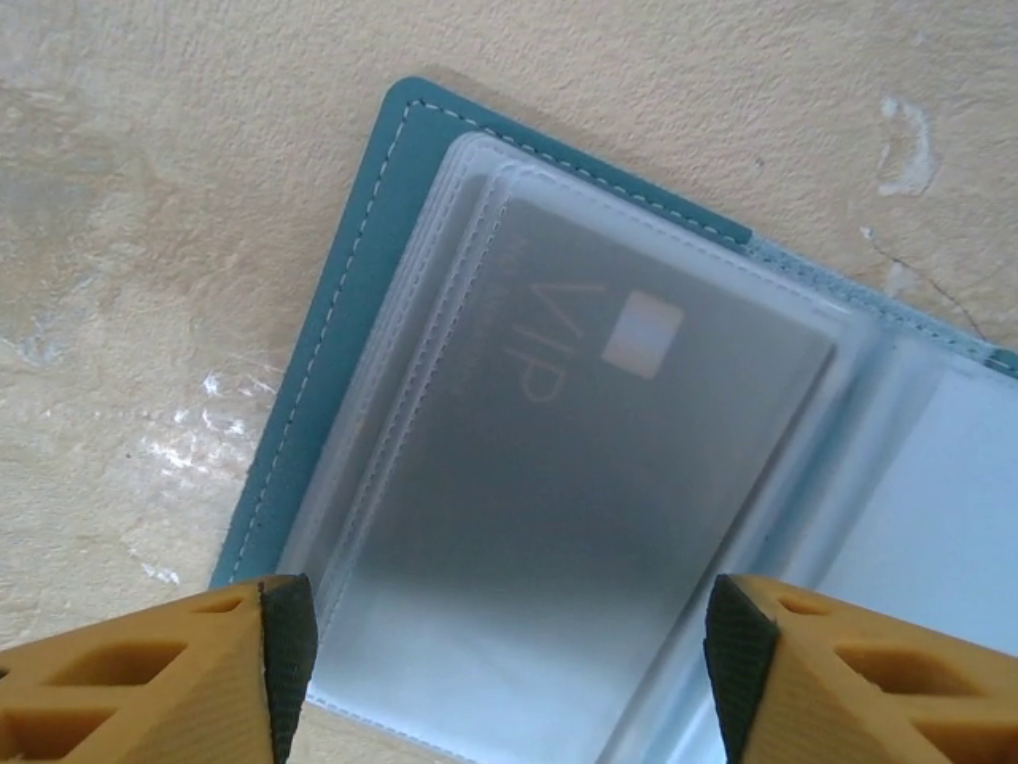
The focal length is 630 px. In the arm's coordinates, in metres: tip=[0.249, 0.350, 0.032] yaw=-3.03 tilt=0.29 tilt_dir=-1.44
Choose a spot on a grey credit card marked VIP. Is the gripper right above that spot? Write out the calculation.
Grey credit card marked VIP: pixel (613, 420)
Where the gripper would land: (510, 559)
Error right in the picture ≈ 0.017 m
Error up in the picture ≈ 0.025 m
Picture right, in the arm's axes = (cos(yaw), sin(yaw)) = (cos(-3.03), sin(-3.03)) = (-0.994, -0.111)
Picture up, in the arm's axes = (-sin(yaw), cos(yaw)) = (0.111, -0.994)
Move = error right * picture right + error up * picture up = 0.017 * (-0.994, -0.111) + 0.025 * (0.111, -0.994) = (-0.014, -0.027) m
New position = tip + move = (0.249, 0.350) + (-0.014, -0.027) = (0.235, 0.323) m
Length of the move = sqrt((-0.014)^2 + (-0.027)^2) = 0.030 m
Lined up (within 0.02 m)? 0.030 >= 0.02, so no
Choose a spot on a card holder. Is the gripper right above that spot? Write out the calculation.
Card holder: pixel (341, 319)
Where the gripper would land: (510, 559)
Error right in the picture ≈ -0.026 m
Error up in the picture ≈ 0.042 m
Picture right, in the arm's axes = (cos(yaw), sin(yaw)) = (cos(-3.03), sin(-3.03)) = (-0.994, -0.111)
Picture up, in the arm's axes = (-sin(yaw), cos(yaw)) = (0.111, -0.994)
Move = error right * picture right + error up * picture up = -0.026 * (-0.994, -0.111) + 0.042 * (0.111, -0.994) = (0.031, -0.039) m
New position = tip + move = (0.249, 0.350) + (0.031, -0.039) = (0.280, 0.311) m
Length of the move = sqrt(0.031^2 + (-0.039)^2) = 0.050 m
Lined up (within 0.02 m)? 0.050 >= 0.02, so no
